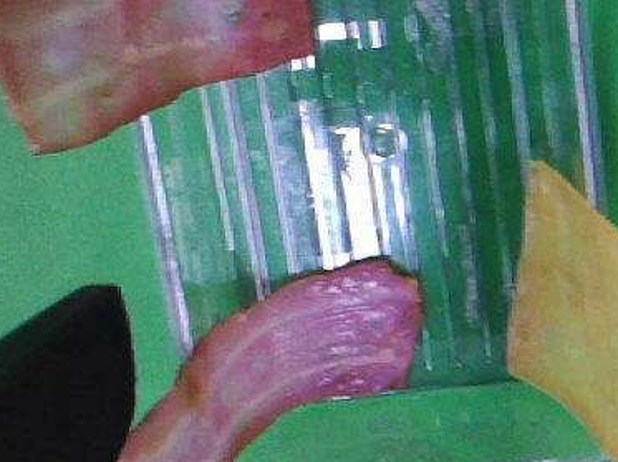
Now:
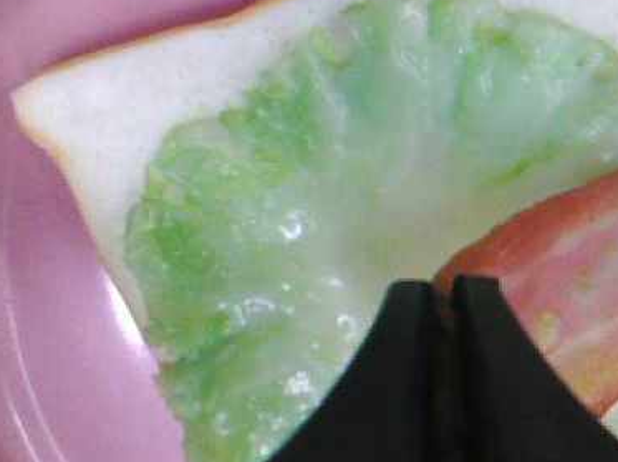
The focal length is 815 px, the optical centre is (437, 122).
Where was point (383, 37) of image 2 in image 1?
out of view
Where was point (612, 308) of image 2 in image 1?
out of view
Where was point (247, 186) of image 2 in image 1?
out of view
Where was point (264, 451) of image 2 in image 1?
out of view
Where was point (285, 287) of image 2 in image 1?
out of view
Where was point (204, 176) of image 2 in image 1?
out of view
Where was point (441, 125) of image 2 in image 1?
out of view
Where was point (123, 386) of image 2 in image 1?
out of view
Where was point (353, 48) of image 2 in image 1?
out of view
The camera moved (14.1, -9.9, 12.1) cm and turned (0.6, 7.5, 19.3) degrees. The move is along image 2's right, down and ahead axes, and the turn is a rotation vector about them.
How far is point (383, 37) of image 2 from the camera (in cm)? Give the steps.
Match in image 1: out of view, so can't triangulate
Estimated depth ≈ 15.3 cm
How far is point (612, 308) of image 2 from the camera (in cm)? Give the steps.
Match in image 1: out of view, so can't triangulate
Estimated depth ≈ 15.0 cm
